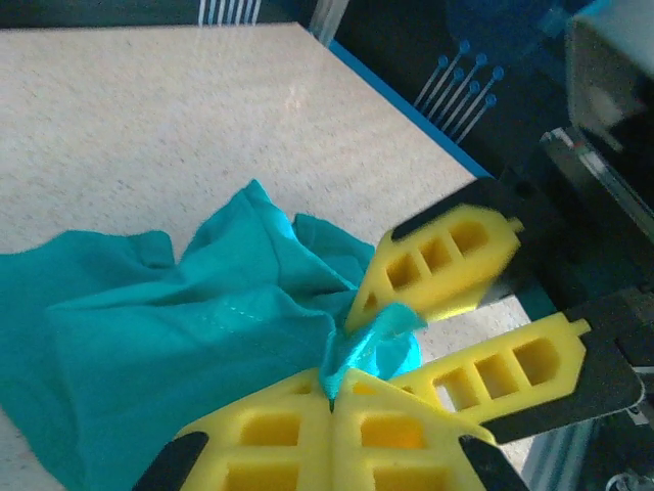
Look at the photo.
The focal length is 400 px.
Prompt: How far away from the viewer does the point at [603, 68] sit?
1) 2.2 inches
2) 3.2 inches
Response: 2

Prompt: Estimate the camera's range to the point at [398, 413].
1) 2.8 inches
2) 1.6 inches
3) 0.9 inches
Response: 1

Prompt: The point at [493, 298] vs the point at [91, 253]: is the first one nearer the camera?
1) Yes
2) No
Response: 1

